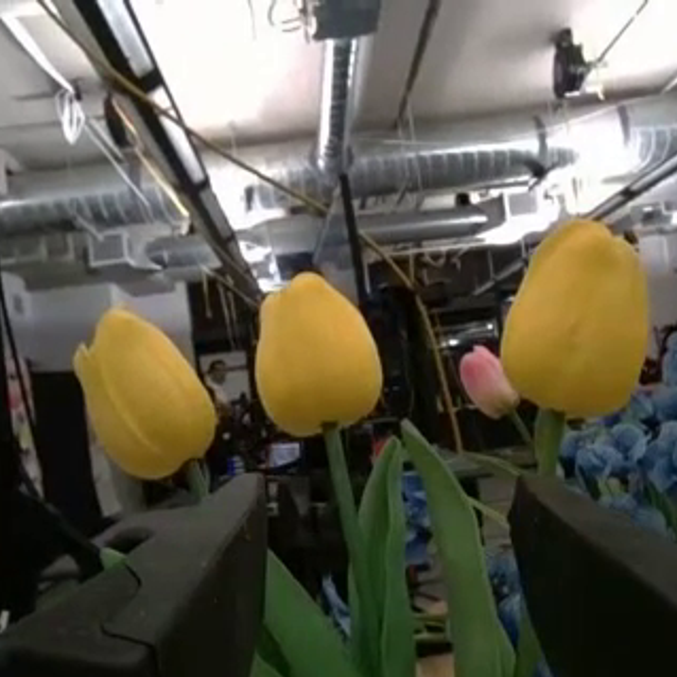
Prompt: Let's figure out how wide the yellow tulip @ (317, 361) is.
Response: Around 3.5 centimetres

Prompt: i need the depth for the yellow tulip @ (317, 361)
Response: Around 19.1 centimetres

